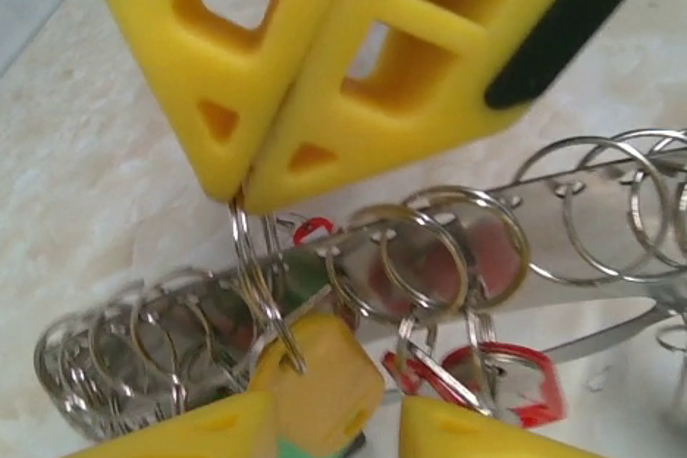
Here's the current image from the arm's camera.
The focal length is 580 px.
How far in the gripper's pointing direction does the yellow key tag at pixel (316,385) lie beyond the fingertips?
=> Something like 15 mm.
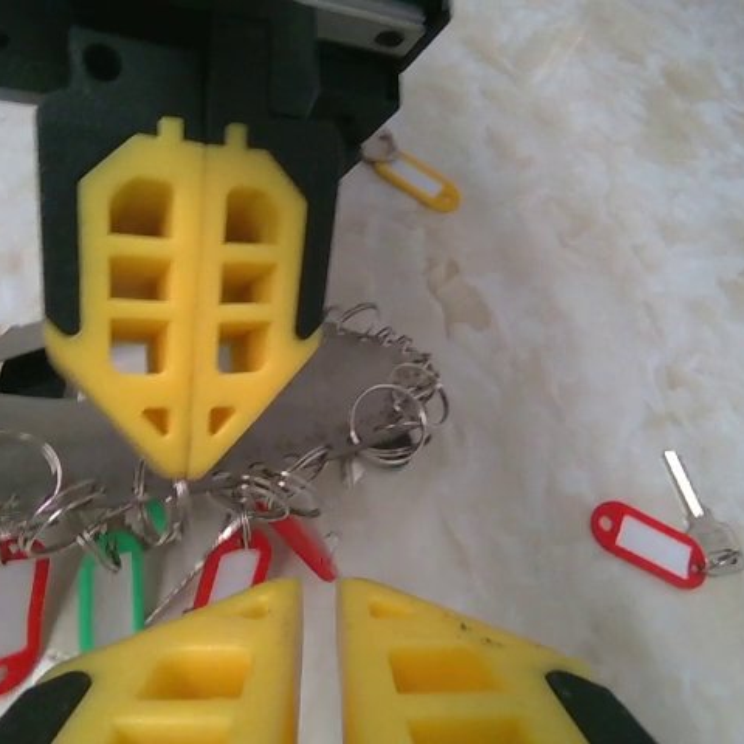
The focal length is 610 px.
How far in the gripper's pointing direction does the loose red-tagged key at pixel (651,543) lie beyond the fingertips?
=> Something like 118 mm.
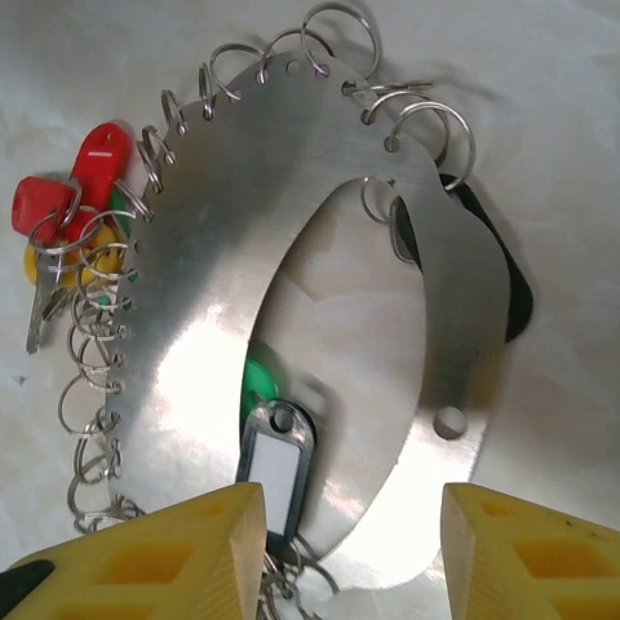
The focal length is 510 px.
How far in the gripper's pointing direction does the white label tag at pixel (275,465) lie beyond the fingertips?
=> Something like 49 mm.
